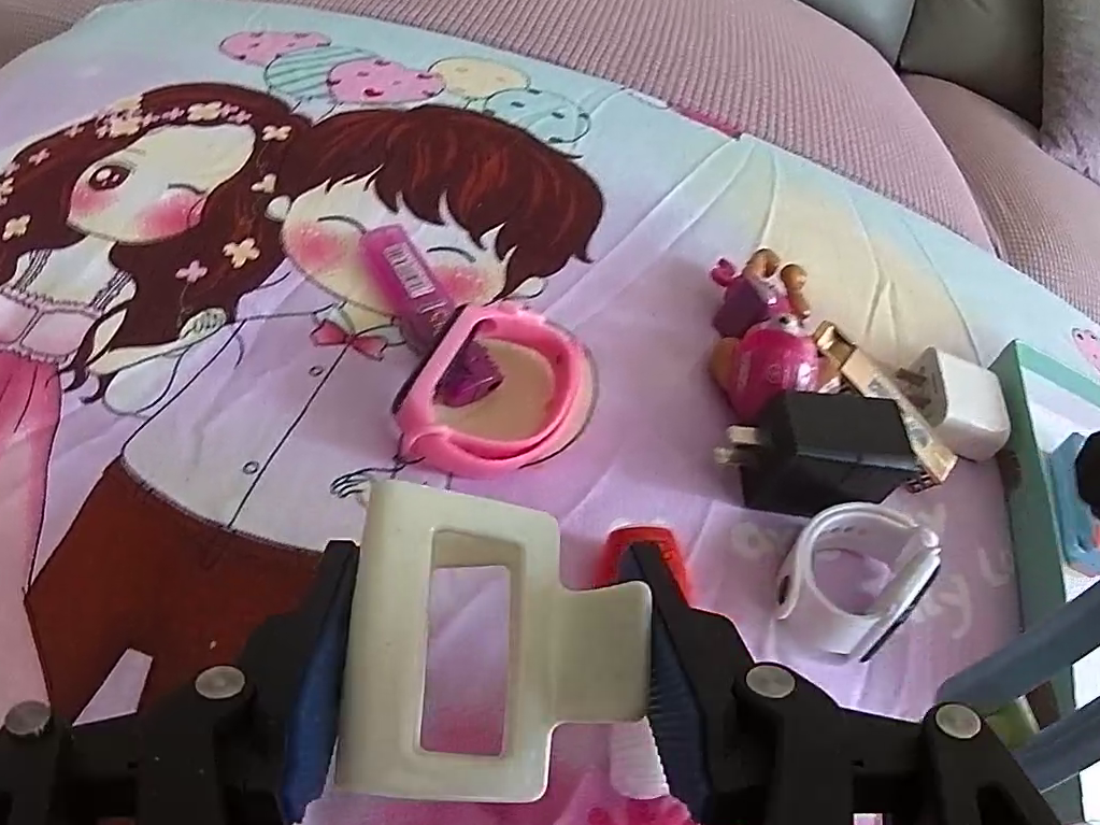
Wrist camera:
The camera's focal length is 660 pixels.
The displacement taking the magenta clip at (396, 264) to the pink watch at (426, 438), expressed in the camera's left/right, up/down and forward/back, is 1.6 cm right, 6.1 cm down and 4.9 cm back.
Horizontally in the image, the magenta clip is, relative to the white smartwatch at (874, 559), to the left.
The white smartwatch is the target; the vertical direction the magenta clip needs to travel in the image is down.
